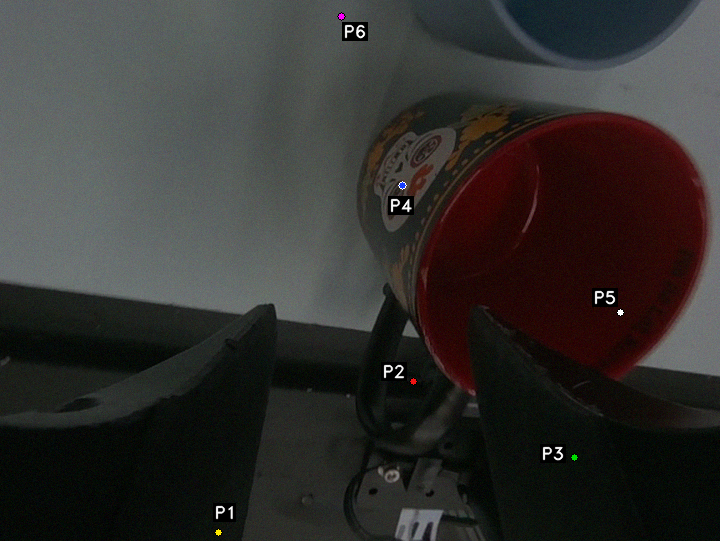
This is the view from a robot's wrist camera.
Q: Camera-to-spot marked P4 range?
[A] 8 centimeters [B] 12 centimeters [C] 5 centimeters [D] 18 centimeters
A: D
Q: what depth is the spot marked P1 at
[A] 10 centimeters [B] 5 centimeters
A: A
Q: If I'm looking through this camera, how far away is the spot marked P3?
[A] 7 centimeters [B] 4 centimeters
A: A
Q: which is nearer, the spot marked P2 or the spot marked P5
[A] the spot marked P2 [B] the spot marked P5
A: B
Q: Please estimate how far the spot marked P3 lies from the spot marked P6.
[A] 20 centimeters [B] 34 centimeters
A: A
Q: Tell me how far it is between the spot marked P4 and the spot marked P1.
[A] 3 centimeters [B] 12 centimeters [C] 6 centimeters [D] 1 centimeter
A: B
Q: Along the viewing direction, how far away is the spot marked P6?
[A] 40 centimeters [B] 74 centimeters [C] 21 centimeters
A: C
